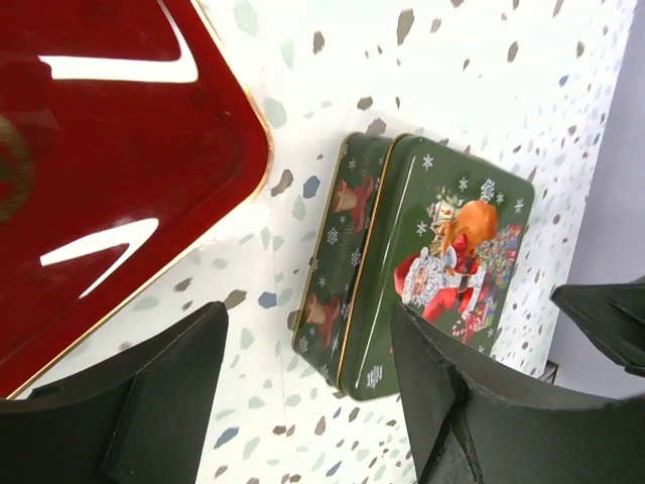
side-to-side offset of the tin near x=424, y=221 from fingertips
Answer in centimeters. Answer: Right: 6.8 cm
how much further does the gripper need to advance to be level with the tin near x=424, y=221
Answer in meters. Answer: ~0.091 m
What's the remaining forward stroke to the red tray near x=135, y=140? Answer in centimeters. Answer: ~8.2 cm
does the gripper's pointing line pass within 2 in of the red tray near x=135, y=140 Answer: No
